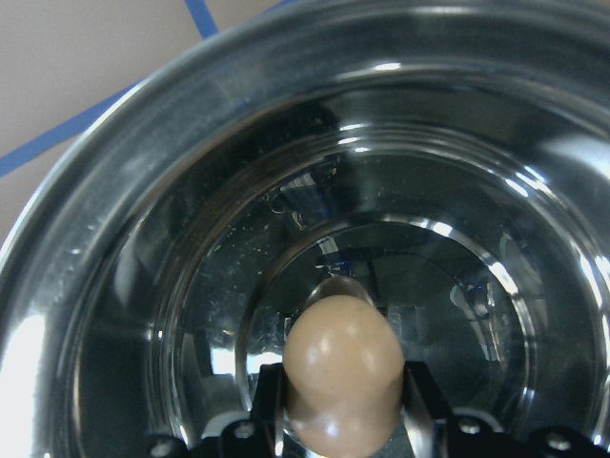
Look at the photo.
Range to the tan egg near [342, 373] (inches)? roughly 5.2 in
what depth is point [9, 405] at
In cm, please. roughly 11.8 cm
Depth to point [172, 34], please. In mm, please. roughly 242 mm
